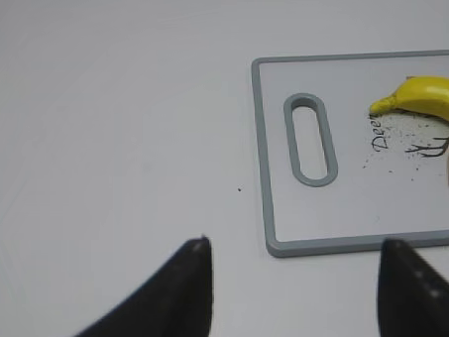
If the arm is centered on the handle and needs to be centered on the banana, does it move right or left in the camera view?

right

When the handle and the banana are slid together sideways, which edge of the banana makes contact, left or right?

left

